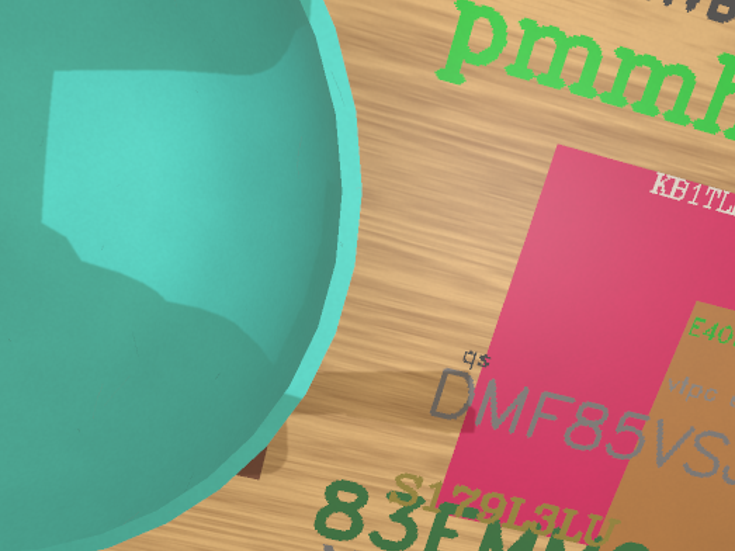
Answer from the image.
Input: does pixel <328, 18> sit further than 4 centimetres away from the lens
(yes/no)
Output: yes
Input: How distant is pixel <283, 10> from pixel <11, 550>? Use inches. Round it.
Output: My estimate is 4 inches.
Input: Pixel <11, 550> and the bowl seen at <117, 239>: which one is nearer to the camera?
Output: Pixel <11, 550>.
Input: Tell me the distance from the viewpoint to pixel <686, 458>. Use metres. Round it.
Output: The depth is 0.16 metres.
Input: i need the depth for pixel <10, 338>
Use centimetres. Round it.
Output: Somewhere near 14 centimetres.
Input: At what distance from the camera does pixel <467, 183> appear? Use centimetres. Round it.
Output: I'd say 14 centimetres.
